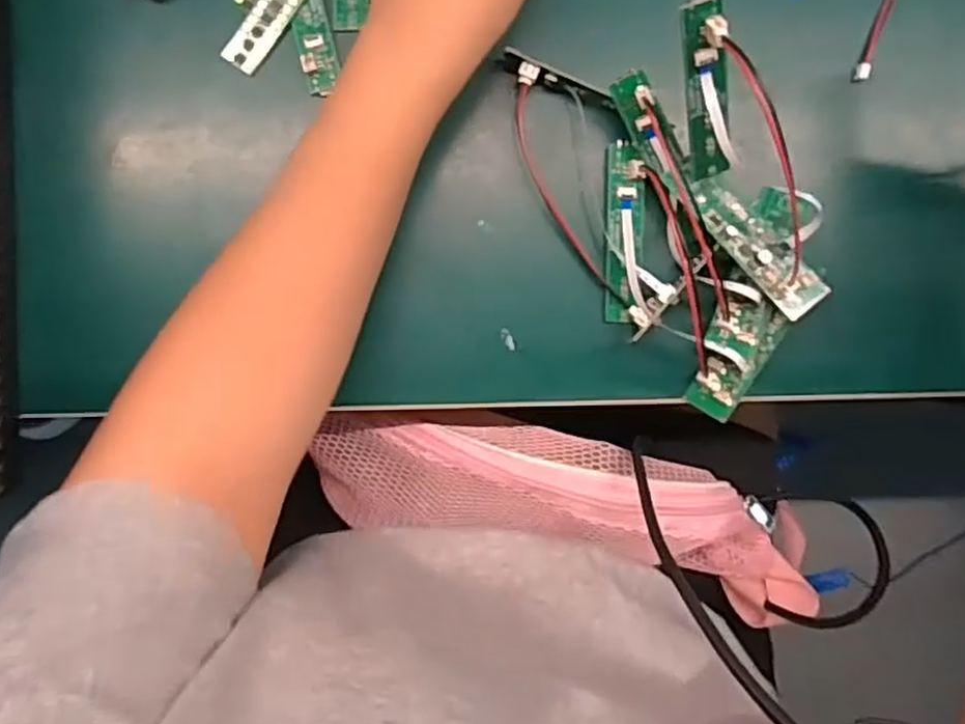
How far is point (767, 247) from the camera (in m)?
0.31
